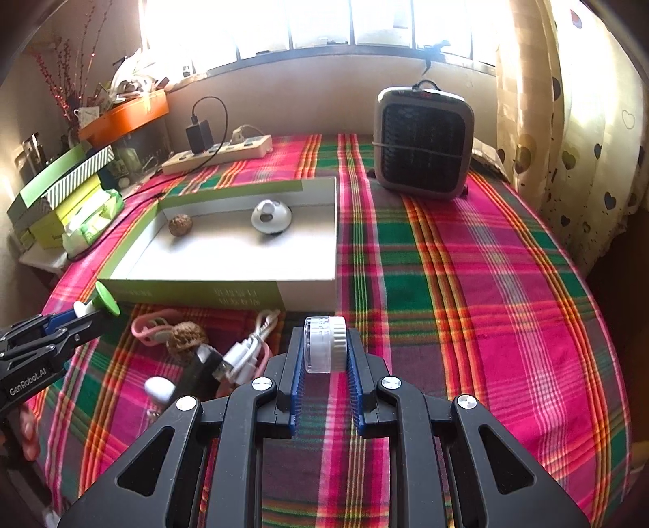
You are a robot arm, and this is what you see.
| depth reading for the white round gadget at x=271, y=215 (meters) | 0.242 |
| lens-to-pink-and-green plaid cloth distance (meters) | 0.183 |
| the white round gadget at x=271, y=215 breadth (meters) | 0.041 |
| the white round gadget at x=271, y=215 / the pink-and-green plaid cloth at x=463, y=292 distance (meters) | 0.192 |
